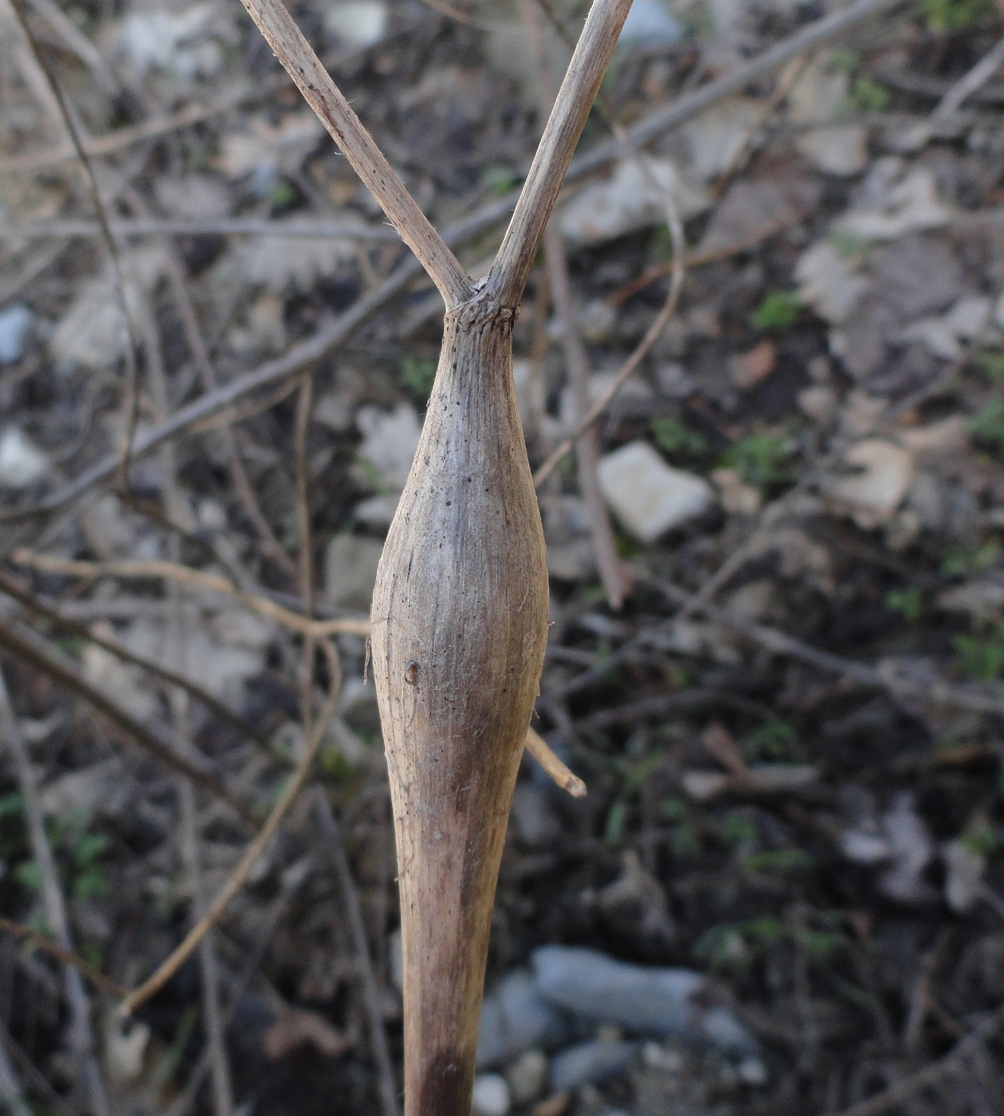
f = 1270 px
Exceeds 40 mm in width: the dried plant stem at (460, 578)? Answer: No.
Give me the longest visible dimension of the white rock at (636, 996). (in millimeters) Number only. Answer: 66
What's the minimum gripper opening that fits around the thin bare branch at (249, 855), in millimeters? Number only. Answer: 3
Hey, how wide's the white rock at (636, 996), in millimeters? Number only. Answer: 42
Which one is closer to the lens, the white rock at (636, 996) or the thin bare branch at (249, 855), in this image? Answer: thin bare branch
